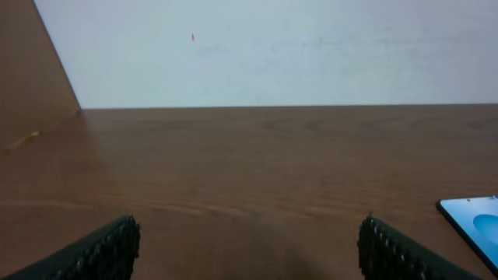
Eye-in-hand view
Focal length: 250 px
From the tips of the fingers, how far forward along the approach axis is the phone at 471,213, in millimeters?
~154 mm
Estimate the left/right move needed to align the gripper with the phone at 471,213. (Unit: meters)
right by 0.26 m
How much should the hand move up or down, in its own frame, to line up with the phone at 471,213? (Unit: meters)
down by 0.13 m
